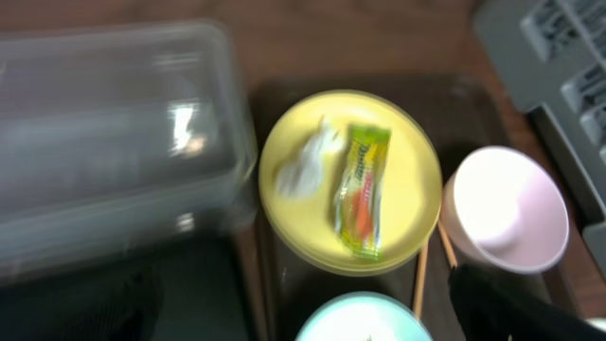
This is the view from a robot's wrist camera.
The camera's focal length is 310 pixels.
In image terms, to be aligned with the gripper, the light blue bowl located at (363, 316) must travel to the left.
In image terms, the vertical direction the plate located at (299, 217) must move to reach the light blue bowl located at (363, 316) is down.
